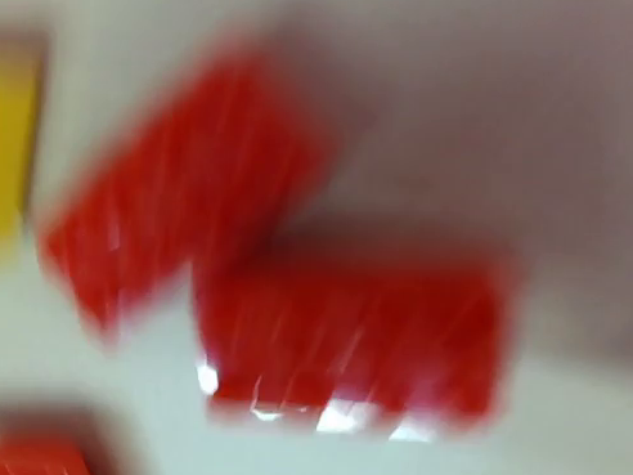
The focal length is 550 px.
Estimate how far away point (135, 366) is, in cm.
13.7
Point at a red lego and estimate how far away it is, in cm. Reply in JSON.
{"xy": [189, 189], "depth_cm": 9.6}
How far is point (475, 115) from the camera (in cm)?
10.2
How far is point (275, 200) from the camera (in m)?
0.096
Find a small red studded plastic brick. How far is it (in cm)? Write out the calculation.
Position in the image: (304, 334)
Edges: (201, 332), (506, 347)
Span in the image = sqrt((506 - 201)**2 + (347 - 332)**2) = 305 px
Real span ~ 5.9 cm
Distance = focal length * real span / span in the image = 550 * 5.9 / 305 = 10.6 cm
